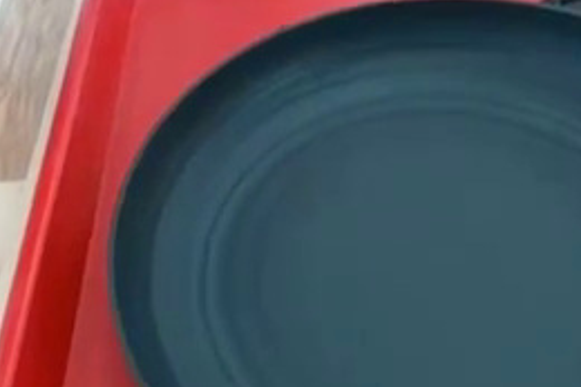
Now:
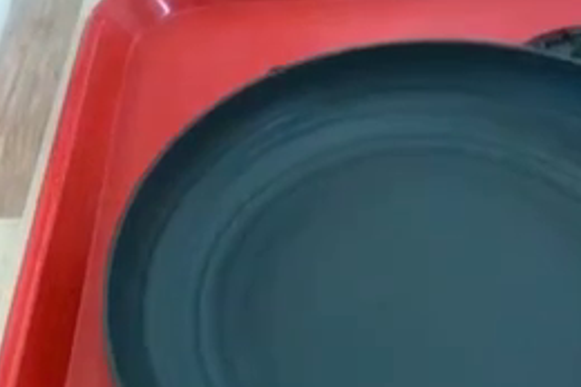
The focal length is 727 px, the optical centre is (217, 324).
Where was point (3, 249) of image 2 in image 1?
[7, 212]
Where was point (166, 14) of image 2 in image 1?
out of view
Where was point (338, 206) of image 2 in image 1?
[347, 169]
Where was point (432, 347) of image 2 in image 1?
[442, 312]
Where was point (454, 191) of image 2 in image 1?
[466, 153]
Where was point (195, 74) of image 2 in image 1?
[202, 35]
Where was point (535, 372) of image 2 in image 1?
[547, 337]
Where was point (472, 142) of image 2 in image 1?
[485, 103]
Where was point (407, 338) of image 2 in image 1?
[417, 303]
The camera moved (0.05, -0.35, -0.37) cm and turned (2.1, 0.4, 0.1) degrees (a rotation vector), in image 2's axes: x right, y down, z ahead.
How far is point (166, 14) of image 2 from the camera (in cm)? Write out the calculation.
In image 1: out of view, so can't triangulate
Estimated depth ≈ 42.3 cm
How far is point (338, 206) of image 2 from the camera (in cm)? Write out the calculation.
In image 1: (347, 169)
Lens distortion: small
Without the rotation = (347, 169) rotated by (-2.1, -0.4, -0.1) degrees = (341, 197)
Parallax in y = 197 − 206 = -9 px, too small to triangulate
Estimated depth ≈ 32.2 cm
